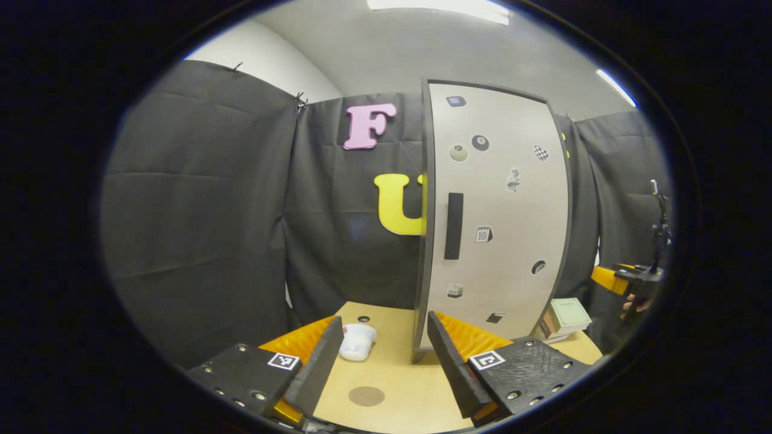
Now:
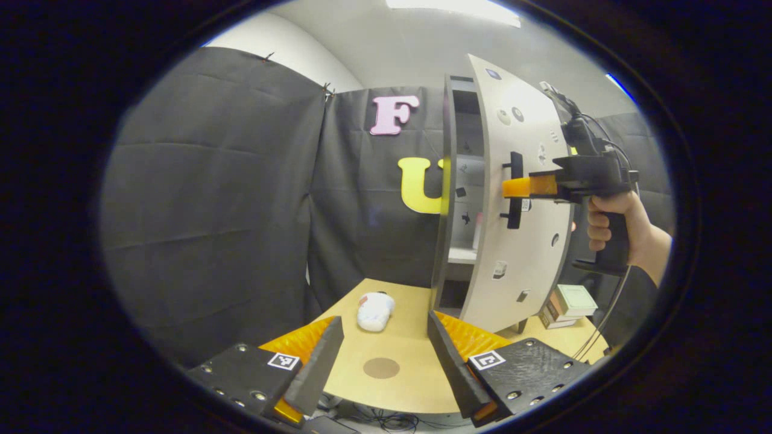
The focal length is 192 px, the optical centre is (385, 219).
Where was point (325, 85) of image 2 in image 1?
[298, 95]
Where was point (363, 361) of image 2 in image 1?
[348, 389]
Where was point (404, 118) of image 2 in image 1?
[380, 129]
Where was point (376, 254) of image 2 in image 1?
[355, 277]
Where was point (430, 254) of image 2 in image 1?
[413, 275]
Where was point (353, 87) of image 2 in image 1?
[328, 95]
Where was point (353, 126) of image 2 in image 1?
[325, 141]
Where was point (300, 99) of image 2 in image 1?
[270, 113]
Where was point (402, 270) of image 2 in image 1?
[384, 293]
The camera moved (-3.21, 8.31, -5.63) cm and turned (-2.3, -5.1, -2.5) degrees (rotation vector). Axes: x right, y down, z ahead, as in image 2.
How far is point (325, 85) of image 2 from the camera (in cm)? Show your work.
Match in image 1: (298, 95)
Lens distortion: too large to triangulate
Estimated depth ≈ 101.1 cm
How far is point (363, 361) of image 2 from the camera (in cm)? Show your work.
Match in image 1: (348, 389)
Lens distortion: too large to triangulate
Estimated depth ≈ 41.6 cm
